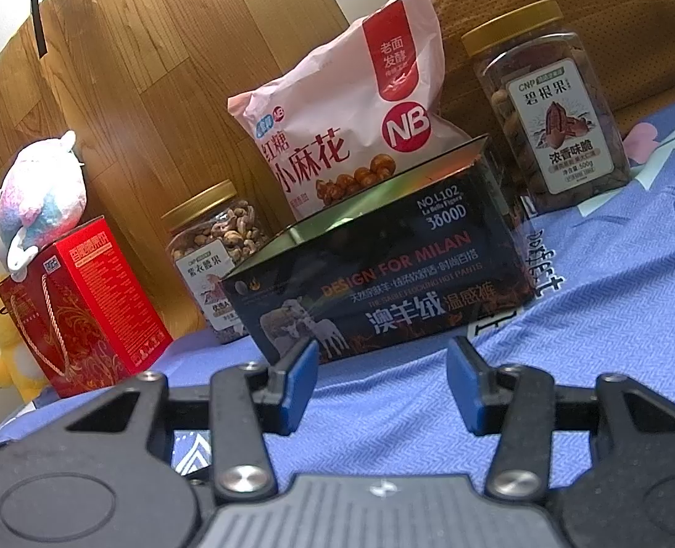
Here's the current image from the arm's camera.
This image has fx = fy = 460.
Input: Which is nearer to the camera, would you say: the cashew jar at pixel (208, 250) or the pecan jar at pixel (547, 114)?
Output: The pecan jar is nearer the lens.
Input: depth of the pink snack bag at pixel (350, 127)
Answer in inches.
Output: Roughly 15.0 inches from the viewpoint.
Input: Compute the depth of pixel (456, 150) in camera coordinates. Answer in inches.
Output: 13.3 inches, roughly.
Input: Along the viewing direction, how far away is the red gift box at pixel (84, 306)? Answer in inches.
Output: Its depth is about 19.1 inches.
Input: the depth at pixel (79, 81)? Answer in inches.
Output: Depth: 20.2 inches.
Input: which one is more distant pixel (338, 166) or pixel (586, 306)
Output: Pixel (338, 166).
